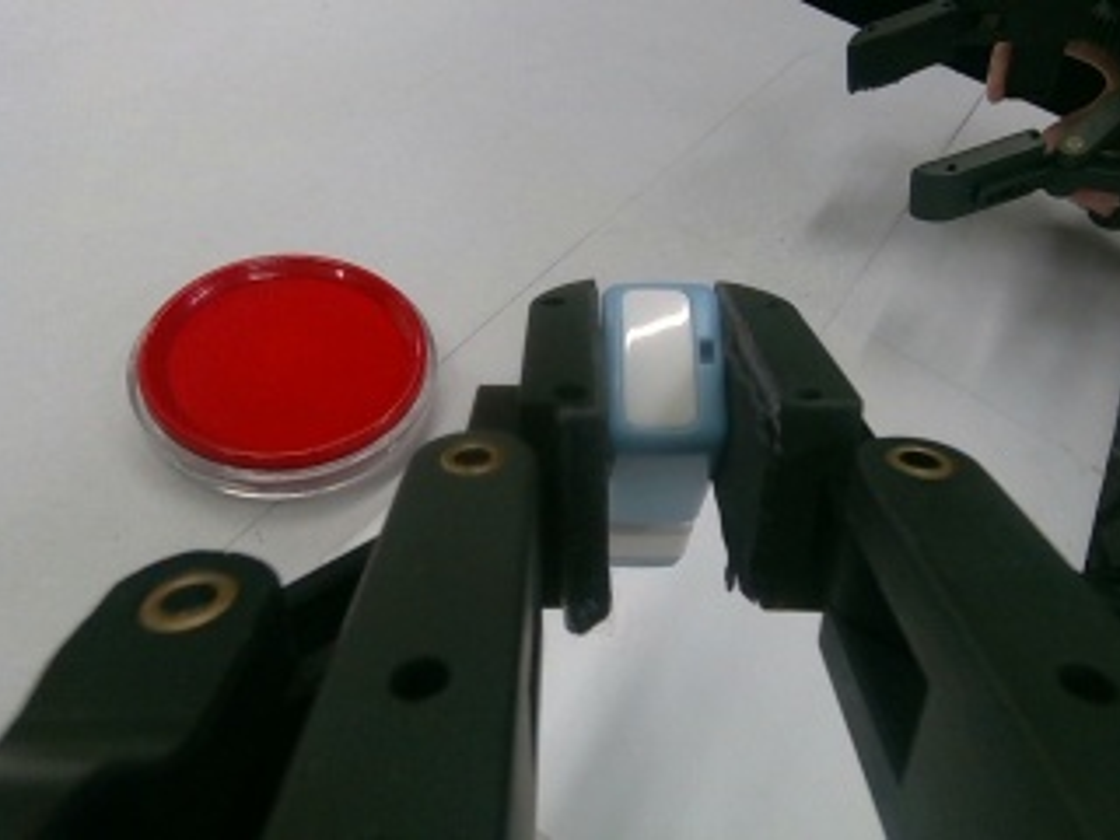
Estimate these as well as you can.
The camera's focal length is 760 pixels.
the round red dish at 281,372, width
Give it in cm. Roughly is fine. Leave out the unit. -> 7
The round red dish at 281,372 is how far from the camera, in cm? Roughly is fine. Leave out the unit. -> 21
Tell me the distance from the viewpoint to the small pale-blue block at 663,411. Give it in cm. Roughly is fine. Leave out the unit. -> 10
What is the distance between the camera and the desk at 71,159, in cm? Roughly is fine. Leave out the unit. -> 26
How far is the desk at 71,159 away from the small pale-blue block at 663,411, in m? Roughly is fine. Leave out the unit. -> 0.26
